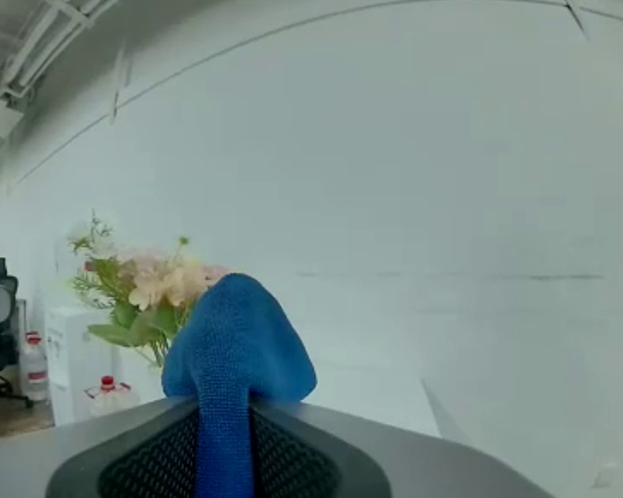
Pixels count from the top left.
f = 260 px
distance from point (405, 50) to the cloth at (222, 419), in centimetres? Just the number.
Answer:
123.0
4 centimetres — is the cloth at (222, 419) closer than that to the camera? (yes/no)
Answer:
No
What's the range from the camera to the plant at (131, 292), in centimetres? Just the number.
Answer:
20.9
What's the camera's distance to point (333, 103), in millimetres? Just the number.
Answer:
952
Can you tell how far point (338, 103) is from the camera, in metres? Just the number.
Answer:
0.947
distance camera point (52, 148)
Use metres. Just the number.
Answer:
1.579
